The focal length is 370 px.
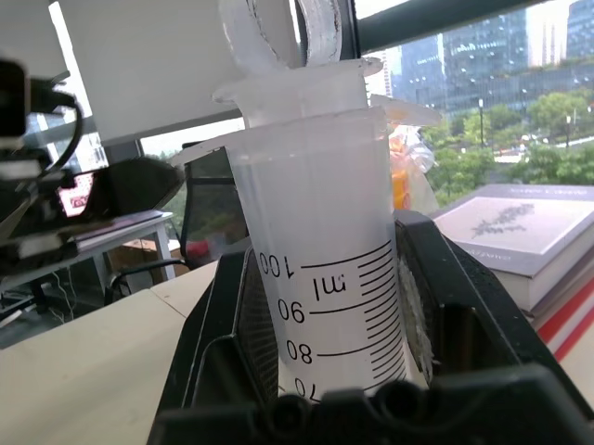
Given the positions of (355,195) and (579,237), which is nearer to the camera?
(355,195)

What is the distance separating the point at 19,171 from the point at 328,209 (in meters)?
0.17

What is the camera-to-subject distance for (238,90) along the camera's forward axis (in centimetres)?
7.4

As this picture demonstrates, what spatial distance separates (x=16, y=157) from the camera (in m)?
0.17

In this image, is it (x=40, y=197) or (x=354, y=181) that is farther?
(x=40, y=197)

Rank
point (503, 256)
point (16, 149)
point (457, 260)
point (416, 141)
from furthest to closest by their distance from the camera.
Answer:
point (416, 141) → point (503, 256) → point (16, 149) → point (457, 260)

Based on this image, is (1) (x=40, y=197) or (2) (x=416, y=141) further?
(2) (x=416, y=141)

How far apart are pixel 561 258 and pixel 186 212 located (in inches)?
45.11

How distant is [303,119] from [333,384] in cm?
5.7

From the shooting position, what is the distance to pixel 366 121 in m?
0.07

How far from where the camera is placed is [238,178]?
0.08 meters

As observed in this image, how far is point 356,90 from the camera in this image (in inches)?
2.87

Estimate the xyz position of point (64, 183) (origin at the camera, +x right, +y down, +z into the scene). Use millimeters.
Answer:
(-117, -20, 186)

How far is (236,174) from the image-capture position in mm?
79

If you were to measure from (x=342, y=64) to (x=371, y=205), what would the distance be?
0.093 feet

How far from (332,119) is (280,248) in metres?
0.03

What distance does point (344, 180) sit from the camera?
0.239 ft

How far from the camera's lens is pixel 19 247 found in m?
0.17

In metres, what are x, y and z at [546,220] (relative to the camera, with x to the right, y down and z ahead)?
(0.298, -0.001, 0.427)

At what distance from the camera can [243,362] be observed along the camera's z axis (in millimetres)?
62

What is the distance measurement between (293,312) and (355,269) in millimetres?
17

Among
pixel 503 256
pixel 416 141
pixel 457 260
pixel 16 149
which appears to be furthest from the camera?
pixel 416 141

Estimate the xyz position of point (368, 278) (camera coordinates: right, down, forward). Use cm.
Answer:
(1.6, 1.2, 7.9)
